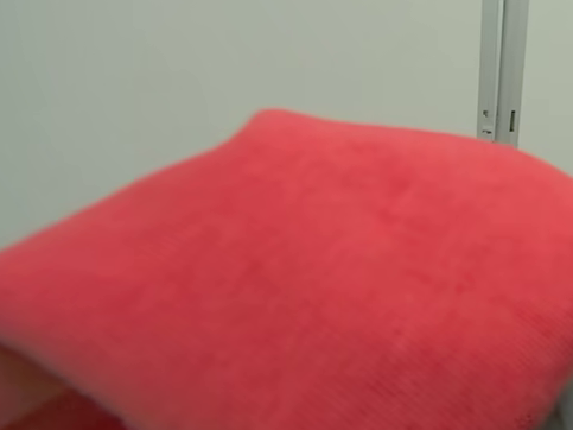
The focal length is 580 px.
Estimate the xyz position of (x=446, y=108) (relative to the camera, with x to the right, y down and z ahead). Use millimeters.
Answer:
(239, -161, 846)

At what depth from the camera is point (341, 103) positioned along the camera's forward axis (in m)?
0.806

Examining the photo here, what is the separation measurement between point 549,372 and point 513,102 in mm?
887

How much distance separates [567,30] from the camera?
2.748 ft

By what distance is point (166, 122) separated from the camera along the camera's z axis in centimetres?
77.2

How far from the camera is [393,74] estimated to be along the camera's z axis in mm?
811

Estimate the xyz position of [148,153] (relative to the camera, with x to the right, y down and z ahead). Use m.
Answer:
(-0.163, -0.077, 0.777)

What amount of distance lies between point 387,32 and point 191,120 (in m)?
0.286

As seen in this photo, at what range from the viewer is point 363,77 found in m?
0.805

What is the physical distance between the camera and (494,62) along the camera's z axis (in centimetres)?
83.7

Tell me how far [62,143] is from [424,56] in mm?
475

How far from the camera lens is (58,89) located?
735mm

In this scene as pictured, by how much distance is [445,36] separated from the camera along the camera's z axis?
81.0 cm

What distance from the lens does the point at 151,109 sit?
2.503 ft

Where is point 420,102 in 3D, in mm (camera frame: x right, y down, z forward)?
(195, -166, 834)
